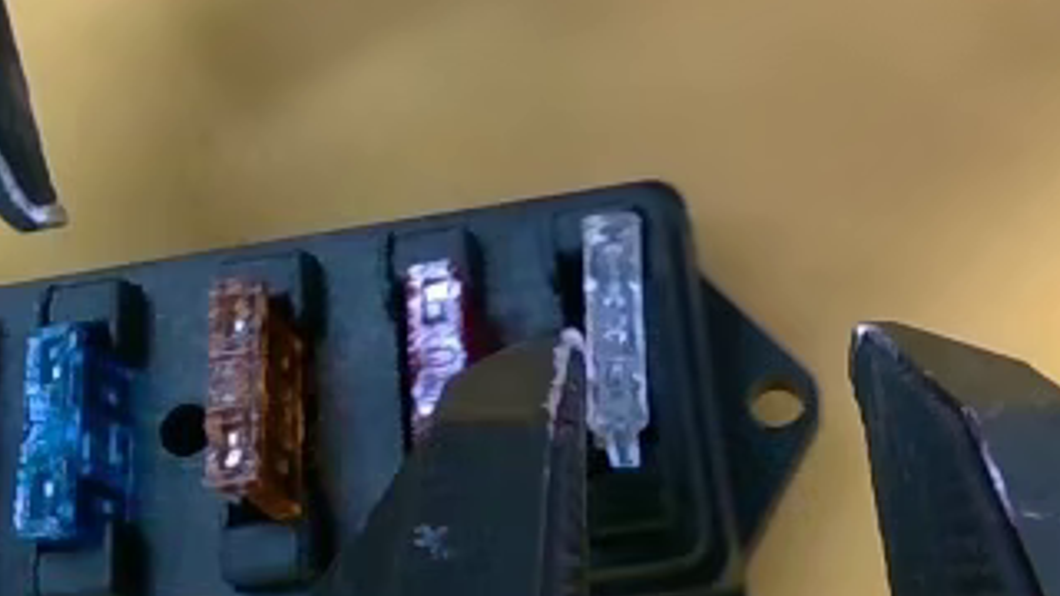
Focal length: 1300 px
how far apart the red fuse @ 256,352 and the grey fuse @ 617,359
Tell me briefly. Measured in 3D, the distance from the red fuse @ 256,352 to the grey fuse @ 617,359 is 3.2 centimeters.
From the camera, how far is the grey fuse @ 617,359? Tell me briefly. The camera is separated from the grey fuse @ 617,359 by 11.2 centimeters.
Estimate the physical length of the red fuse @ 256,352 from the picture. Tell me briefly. The estimated length of the red fuse @ 256,352 is 2.0 centimeters.
